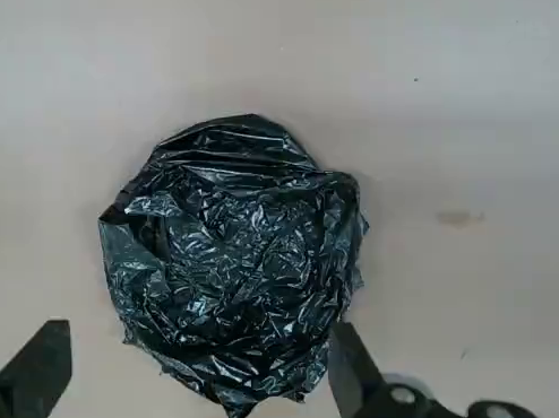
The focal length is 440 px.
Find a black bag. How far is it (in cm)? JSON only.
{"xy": [232, 240], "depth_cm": 57.1}
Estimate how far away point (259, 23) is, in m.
0.53
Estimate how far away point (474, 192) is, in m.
0.58
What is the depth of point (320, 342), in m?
0.56
